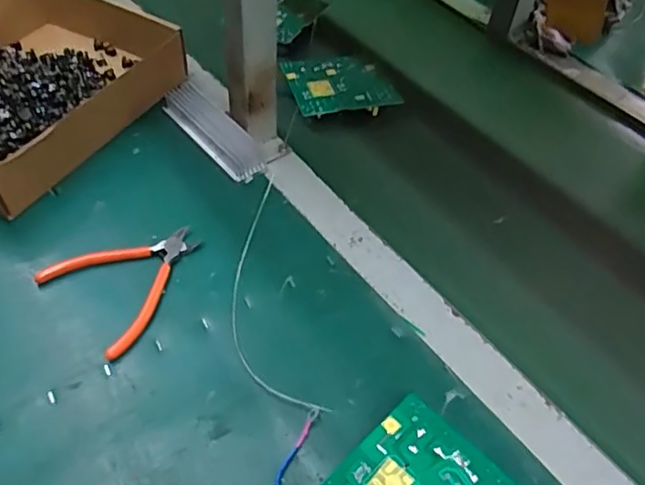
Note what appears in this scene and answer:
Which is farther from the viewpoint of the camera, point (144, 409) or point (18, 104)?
point (18, 104)

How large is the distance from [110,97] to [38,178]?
0.388 ft

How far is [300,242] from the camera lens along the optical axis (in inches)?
23.69

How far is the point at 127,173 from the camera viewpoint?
2.114 feet

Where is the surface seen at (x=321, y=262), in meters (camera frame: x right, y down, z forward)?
(-0.001, 0.020, 0.589)

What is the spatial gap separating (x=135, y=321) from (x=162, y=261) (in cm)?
7.1

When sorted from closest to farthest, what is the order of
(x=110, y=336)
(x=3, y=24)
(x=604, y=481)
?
(x=604, y=481), (x=110, y=336), (x=3, y=24)

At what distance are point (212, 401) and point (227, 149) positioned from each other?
0.291 metres

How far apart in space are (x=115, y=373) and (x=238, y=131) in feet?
0.968

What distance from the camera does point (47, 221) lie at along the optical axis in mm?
597

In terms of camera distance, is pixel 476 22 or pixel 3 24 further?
pixel 476 22

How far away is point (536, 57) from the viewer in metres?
0.860

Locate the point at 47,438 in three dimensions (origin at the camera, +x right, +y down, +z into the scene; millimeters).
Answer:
(-213, 152, 458)

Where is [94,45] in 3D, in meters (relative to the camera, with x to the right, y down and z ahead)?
(-0.301, -0.260, 0.779)

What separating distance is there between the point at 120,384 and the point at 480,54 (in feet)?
2.322

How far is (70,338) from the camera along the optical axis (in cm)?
51.7

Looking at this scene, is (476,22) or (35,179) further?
(476,22)

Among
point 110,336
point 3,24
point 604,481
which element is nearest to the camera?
point 604,481

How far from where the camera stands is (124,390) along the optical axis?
49.6 cm

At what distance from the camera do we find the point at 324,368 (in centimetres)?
51.2

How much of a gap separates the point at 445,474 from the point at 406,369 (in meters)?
0.229

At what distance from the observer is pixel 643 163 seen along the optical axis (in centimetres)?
76.8

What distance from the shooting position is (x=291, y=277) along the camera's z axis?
573 mm
